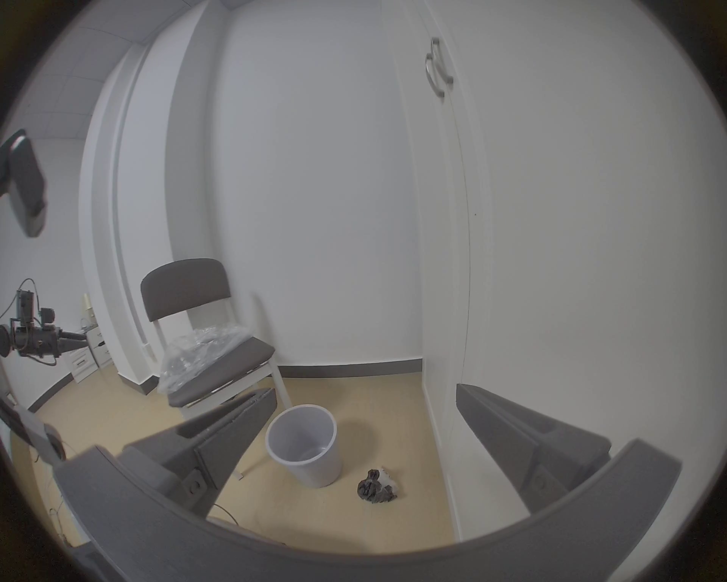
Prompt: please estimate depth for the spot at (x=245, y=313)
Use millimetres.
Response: 1013 millimetres.

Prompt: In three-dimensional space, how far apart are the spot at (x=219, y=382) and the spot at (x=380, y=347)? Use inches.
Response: 29.8 inches.

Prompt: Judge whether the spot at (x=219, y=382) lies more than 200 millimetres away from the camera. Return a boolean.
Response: True

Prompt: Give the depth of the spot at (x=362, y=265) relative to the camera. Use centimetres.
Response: 90.6 centimetres.

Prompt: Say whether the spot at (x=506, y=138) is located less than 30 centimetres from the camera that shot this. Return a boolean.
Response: True

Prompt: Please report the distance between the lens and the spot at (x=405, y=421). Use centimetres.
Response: 74.6 centimetres.

